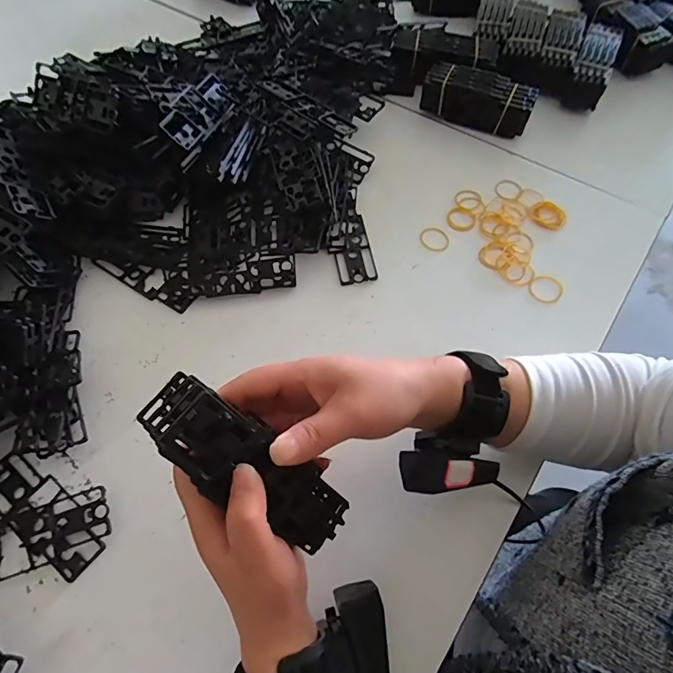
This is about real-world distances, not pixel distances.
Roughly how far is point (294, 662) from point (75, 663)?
0.592 feet

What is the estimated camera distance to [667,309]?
1.360 metres

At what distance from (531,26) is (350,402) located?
0.608 metres

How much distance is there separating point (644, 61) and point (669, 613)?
69.1 cm

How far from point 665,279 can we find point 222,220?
1498 mm

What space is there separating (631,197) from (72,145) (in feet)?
2.295

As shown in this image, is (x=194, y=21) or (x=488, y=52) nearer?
(x=488, y=52)

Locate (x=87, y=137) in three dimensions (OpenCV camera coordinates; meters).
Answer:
(-0.252, -0.199, 0.468)

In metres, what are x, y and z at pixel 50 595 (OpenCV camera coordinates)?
(-0.212, 0.192, 0.321)

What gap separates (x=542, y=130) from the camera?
0.597m

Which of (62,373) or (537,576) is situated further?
(62,373)

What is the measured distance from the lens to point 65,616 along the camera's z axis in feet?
1.028

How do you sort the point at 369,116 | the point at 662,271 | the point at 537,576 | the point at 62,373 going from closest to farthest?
1. the point at 537,576
2. the point at 62,373
3. the point at 369,116
4. the point at 662,271

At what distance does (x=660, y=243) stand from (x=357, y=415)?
1.661m

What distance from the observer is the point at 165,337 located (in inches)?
16.91

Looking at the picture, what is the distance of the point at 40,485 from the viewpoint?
360 millimetres

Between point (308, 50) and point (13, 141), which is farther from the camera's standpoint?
point (308, 50)

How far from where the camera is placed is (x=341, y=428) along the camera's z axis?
0.798 feet

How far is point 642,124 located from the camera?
605 millimetres

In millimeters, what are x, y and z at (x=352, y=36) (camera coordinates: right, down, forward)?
(22, -405, 637)

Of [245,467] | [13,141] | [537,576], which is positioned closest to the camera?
[245,467]

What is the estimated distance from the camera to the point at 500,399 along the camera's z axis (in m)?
0.288

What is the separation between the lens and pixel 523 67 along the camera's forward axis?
573 millimetres
